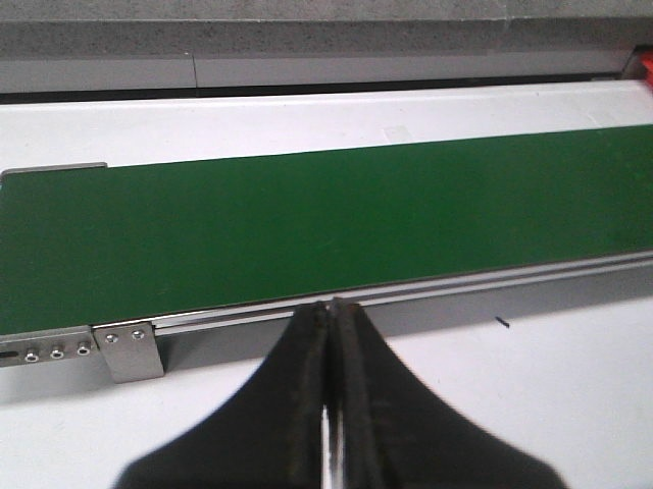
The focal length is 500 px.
Prompt: how much further is the spot at pixel (417, 139) than the spot at pixel (560, 216) from the cam
Roughly is fine.
Response: 0.18m, approximately.

Prompt: Which object, the spot at pixel (289, 73) or the spot at pixel (327, 444), has more distance to the camera?
Response: The spot at pixel (289, 73), I'd say.

Prompt: In three-dimensional space, how far apart are the spot at pixel (289, 73) and the spot at pixel (560, 216)? Roughly is fine.
Response: About 0.36m, straight-line.

Prompt: Need to know the nearer one: the spot at pixel (225, 159) or the spot at pixel (162, 38).
Response: Going with the spot at pixel (225, 159).

Prompt: please estimate depth for the spot at pixel (370, 139)
Roughly is fine.
Response: Depth: 0.57m.

